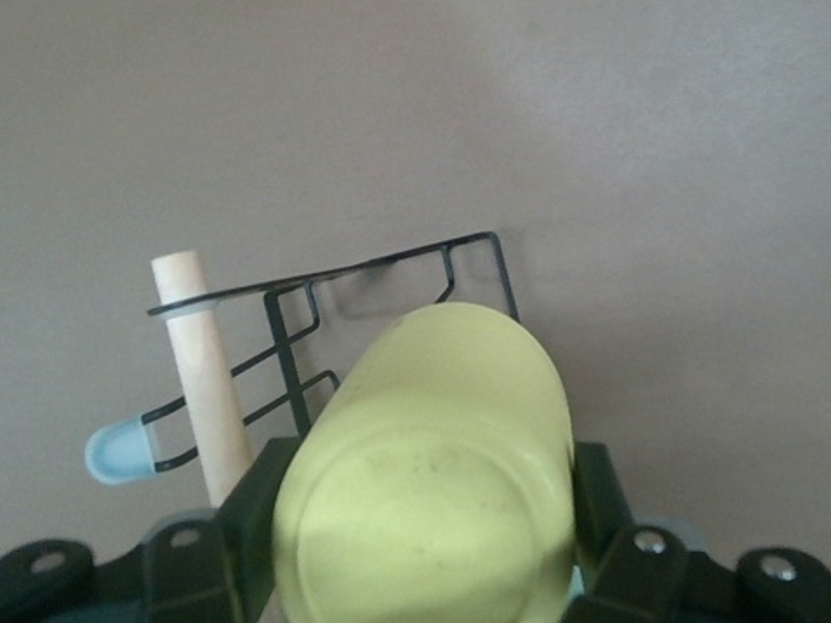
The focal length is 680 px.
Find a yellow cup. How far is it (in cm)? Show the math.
Pixel: (425, 512)
Edges: (287, 472), (569, 472)
Size in pixels = 569 - 287 = 282 px
Real size ~ 5.3 cm
Distance = focal length * real size / size in pixels = 680 * 5.3 / 282 = 12.8 cm
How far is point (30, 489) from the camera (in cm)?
40.6
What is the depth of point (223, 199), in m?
0.379
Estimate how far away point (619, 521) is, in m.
0.119
